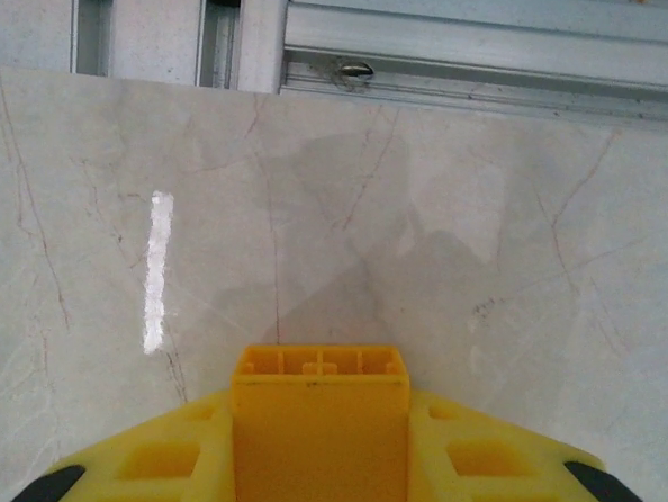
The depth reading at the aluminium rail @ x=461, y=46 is 9.5cm.
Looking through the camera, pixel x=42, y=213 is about 8.8cm away.
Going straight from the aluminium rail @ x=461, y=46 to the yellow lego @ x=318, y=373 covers 7.4cm.
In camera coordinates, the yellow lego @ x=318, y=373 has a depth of 7.6cm.
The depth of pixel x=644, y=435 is 9.6cm.
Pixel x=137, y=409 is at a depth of 9.4cm.
